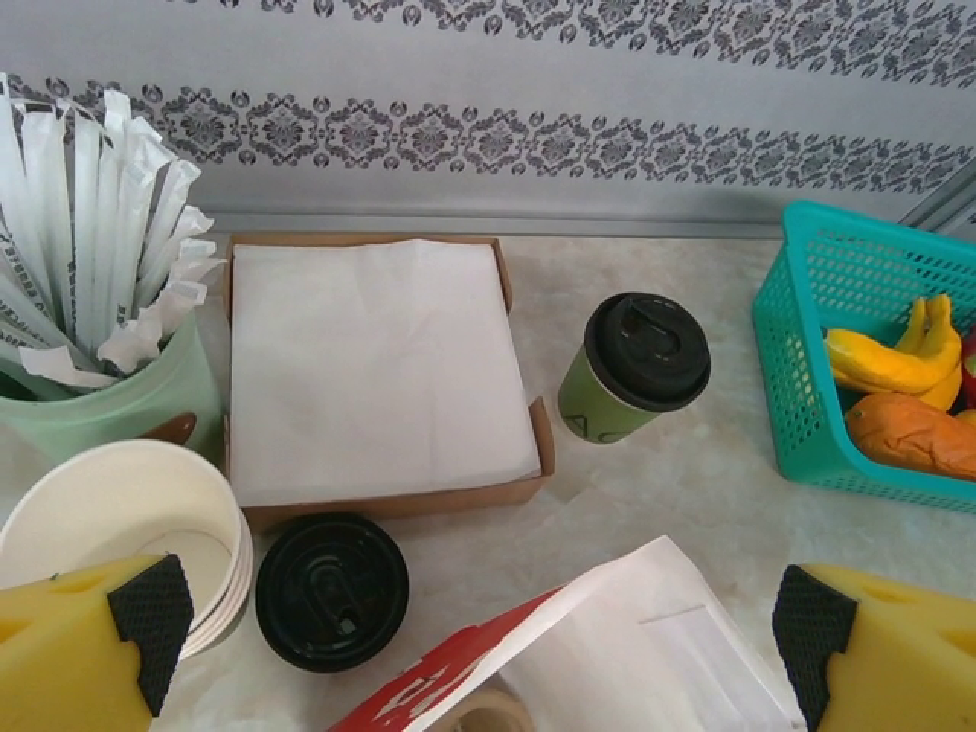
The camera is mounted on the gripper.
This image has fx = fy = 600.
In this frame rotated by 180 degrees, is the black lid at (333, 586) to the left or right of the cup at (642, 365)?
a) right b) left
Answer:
a) right
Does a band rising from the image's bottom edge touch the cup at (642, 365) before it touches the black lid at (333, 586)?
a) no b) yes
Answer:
a) no
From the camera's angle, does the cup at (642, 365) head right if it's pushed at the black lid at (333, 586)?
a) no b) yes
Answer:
a) no
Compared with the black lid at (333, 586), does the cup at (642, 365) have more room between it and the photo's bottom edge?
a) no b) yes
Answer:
b) yes
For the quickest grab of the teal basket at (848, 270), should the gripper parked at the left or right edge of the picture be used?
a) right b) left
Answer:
a) right
